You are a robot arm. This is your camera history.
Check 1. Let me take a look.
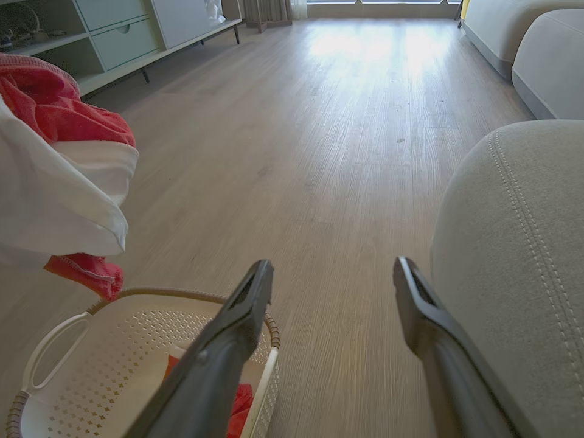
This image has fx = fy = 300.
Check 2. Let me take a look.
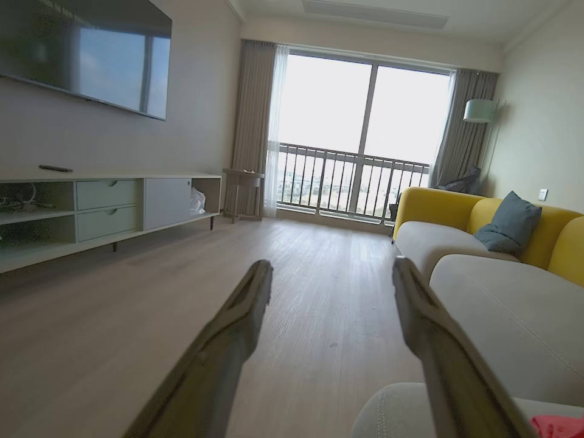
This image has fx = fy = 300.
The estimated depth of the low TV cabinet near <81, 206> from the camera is 1496 mm.
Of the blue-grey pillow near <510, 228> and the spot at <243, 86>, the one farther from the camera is the spot at <243, 86>.
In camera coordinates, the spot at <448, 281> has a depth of 1313 mm.
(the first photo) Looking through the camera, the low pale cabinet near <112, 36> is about 1370 mm away.
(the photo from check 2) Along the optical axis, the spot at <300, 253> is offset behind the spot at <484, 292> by 1383 mm.
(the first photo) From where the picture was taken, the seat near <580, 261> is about 190 mm away.
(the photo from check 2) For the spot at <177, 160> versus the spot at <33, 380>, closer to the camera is the spot at <33, 380>.
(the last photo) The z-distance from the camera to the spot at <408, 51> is 3254 mm.
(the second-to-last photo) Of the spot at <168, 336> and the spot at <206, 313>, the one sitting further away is the spot at <168, 336>.
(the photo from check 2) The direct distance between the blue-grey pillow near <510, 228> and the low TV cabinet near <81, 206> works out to 2200 mm.
